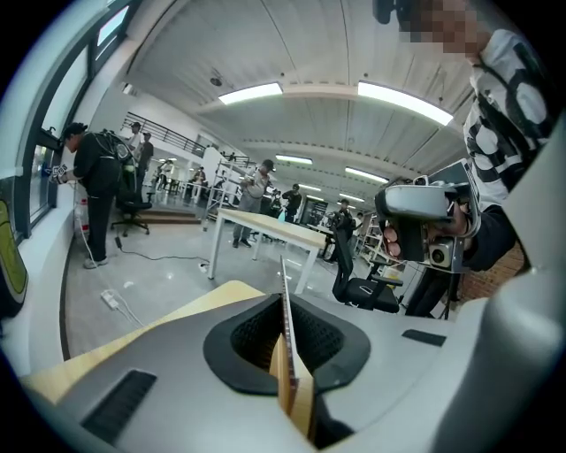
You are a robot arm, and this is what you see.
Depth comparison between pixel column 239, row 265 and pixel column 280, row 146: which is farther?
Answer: Pixel column 280, row 146, by depth.
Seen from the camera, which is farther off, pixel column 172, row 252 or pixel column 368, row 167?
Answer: I'd go with pixel column 368, row 167.
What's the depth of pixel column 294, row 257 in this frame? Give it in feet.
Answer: Roughly 9.3ft.
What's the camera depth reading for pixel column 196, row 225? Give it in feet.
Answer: Somewhere near 9.3ft.
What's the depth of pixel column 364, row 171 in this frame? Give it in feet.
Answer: 10.7ft.
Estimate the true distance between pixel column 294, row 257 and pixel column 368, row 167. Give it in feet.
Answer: It's about 10.1ft.
